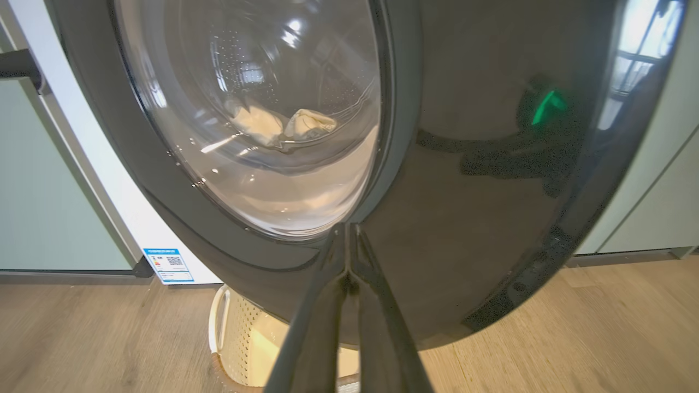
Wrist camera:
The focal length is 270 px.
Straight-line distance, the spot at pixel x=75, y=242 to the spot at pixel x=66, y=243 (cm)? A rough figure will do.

2 centimeters

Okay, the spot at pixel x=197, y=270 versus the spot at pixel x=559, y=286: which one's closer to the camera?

the spot at pixel x=197, y=270

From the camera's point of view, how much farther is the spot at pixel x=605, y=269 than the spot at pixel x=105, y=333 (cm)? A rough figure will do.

21 centimeters

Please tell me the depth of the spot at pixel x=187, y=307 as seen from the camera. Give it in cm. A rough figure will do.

59 centimeters

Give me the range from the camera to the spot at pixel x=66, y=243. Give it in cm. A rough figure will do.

49 centimeters

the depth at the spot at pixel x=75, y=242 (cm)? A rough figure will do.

49 centimeters

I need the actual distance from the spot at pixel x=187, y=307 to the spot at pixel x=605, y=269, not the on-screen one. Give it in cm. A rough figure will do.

112 centimeters

